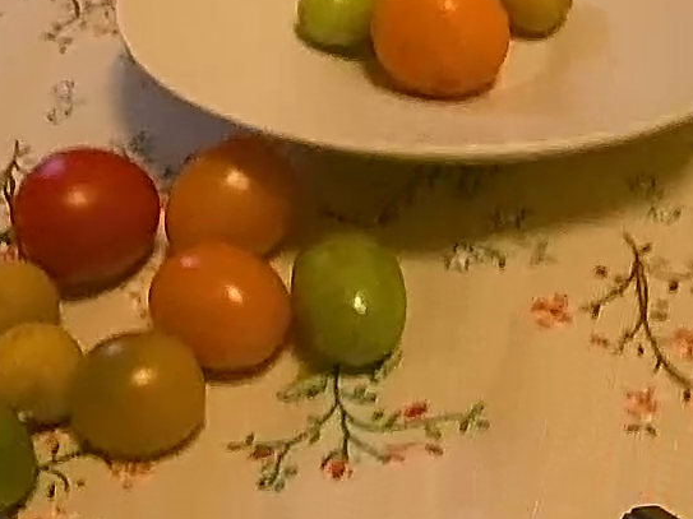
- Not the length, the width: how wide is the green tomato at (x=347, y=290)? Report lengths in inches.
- I'd estimate 1.0 in.
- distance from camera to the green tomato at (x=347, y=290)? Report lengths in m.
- I'd say 0.215 m.
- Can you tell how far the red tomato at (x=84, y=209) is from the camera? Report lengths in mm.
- The depth is 241 mm.
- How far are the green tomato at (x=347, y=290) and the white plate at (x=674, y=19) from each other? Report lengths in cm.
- Best guess: 15.0 cm.
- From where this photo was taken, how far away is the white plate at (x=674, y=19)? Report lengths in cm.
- The depth is 27.6 cm.
